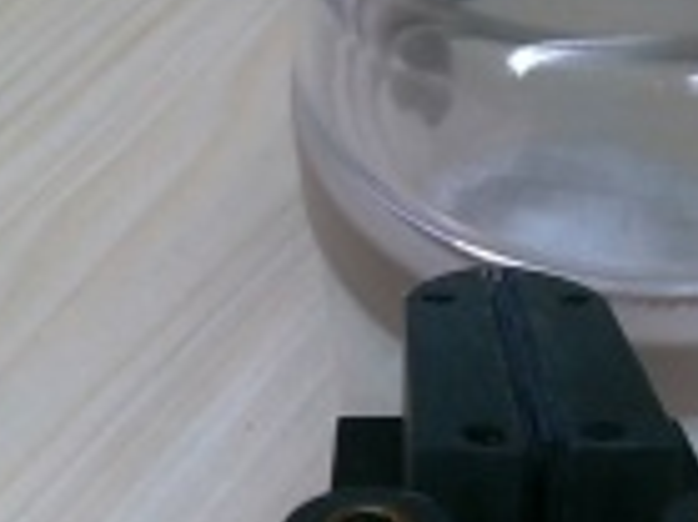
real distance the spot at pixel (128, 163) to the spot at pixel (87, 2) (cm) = 6
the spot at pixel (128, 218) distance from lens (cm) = 24
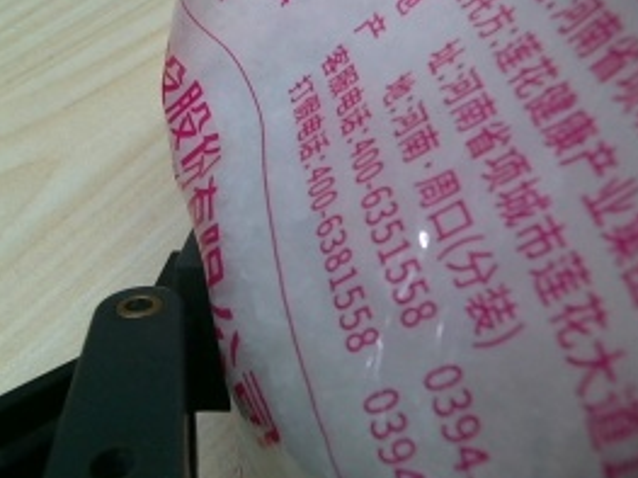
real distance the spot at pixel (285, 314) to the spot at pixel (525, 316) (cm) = 3
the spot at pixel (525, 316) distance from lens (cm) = 5
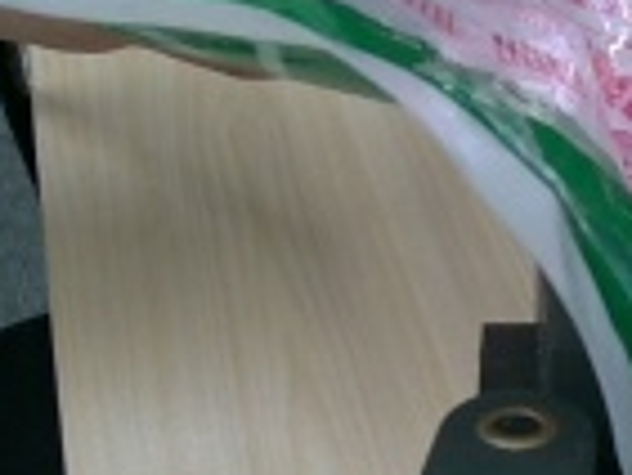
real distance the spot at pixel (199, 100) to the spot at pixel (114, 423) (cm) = 13
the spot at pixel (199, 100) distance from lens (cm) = 37
